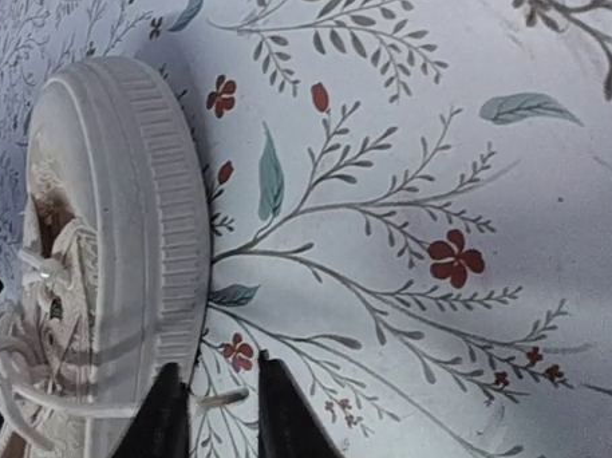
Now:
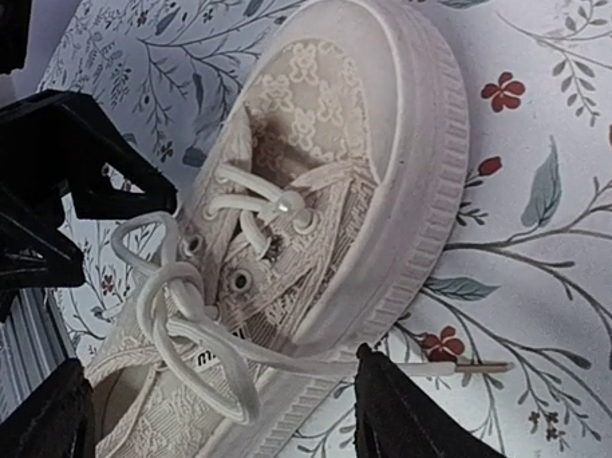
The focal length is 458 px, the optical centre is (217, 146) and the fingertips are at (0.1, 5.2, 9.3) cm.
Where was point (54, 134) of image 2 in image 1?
out of view
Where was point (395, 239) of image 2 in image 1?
[132, 273]
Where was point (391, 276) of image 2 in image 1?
[150, 305]
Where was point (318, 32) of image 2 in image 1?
[43, 118]
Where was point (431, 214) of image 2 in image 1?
[164, 242]
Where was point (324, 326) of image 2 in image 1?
[112, 361]
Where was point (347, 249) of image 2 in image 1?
[95, 294]
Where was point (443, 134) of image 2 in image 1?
[148, 168]
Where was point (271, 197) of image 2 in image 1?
[38, 268]
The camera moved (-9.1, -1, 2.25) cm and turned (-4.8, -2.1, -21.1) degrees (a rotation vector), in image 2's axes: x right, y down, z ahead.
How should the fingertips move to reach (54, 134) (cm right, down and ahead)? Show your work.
Same point in image 1: out of view, so can't triangulate
Depth by eye ≈ 22.0 cm
Right of the camera ≈ -8.2 cm
Down from the camera ≈ -0.6 cm
From the fingertips = (right, down, depth) - fingertips = (-8.2, -0.6, 22.0) - (0.1, 5.2, 9.3) = (-8.3, -5.8, 12.7) cm
Would closing now pinch that exact spot? no
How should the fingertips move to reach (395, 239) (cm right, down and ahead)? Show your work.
Same point in image 1: (132, 273)
Lens distortion: large, but it mostly cancels out here
With the camera's turn undone = (132, 273) rotated by (4.8, 2.1, 21.1) degrees = (118, 198)
Shift in x = 118 - 395 = -277 px
Pixels from centre = 118 - 217 = -99 px
Depth = (focal length × move right - pixels from centre × move ahead) / shift = (458 × (-9.1) - (-99) × 2.25) / (-277) = (-4167.8 - (-222.75)) / (-277) = -3945.05 / (-277) = 14.2 cm
Right of the camera ≈ 6.0 cm
Down from the camera ≈ 3.1 cm
From the fingertips = (right, down, depth) - fingertips = (6.0, 3.1, 14.2) - (0.1, 5.2, 9.3) = (5.9, -2.1, 4.9) cm
Would closing now pinch that exact spot? no
